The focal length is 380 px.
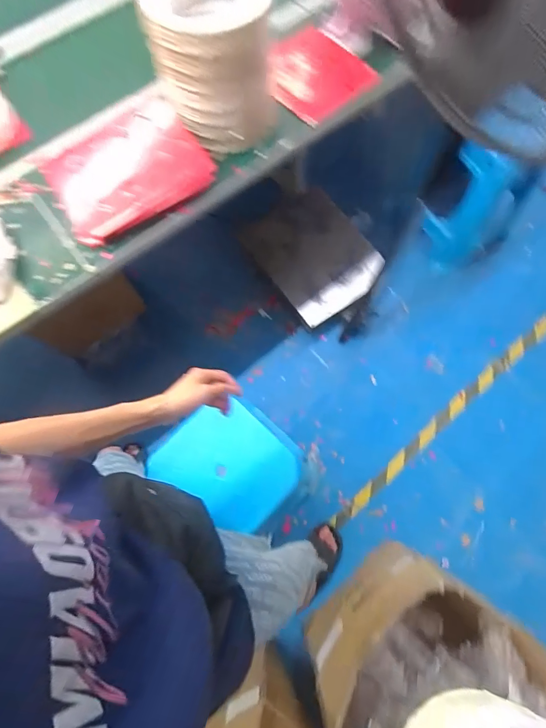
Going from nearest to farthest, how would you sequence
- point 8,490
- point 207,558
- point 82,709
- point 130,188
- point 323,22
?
point 82,709 → point 8,490 → point 207,558 → point 130,188 → point 323,22

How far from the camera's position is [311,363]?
1478mm

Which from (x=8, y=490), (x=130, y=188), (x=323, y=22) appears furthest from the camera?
(x=323, y=22)

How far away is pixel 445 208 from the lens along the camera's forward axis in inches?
54.04

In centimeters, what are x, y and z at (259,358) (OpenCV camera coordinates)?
(-5.4, -2.2, 148.2)

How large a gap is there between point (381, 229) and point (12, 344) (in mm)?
1480

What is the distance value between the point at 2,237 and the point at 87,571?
71.9cm

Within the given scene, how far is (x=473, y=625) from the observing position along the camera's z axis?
878 millimetres

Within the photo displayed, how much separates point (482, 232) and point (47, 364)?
1.536m

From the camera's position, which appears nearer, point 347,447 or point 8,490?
point 8,490

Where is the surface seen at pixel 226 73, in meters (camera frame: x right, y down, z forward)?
(-0.077, -0.486, 0.637)

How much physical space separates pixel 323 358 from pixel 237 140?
877mm

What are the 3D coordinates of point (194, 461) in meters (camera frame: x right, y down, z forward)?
(-0.184, 0.230, 0.895)

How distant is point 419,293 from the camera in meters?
1.393

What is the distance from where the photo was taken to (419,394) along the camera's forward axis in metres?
1.372

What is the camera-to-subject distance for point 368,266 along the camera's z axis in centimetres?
139.6

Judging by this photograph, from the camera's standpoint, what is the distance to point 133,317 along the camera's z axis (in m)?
1.414

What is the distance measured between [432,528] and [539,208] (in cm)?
125.3

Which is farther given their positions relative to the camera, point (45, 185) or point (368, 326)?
point (368, 326)

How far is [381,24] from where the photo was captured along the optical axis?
84.2 cm

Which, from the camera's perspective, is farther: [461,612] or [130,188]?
[461,612]

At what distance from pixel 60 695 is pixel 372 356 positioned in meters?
1.323

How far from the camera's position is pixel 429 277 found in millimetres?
1408
